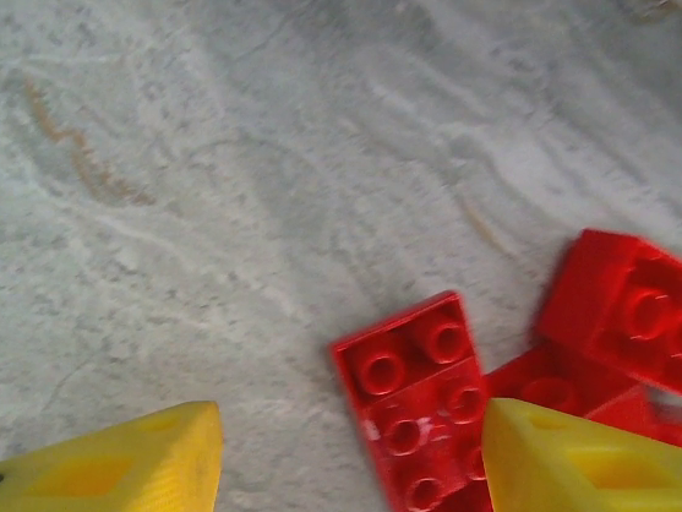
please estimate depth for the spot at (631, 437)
71 mm.

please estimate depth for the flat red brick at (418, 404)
109 mm.

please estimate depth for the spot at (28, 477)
64 mm.

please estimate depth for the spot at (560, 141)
129 mm.

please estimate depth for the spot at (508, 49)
121 mm.

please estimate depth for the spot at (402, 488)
112 mm.

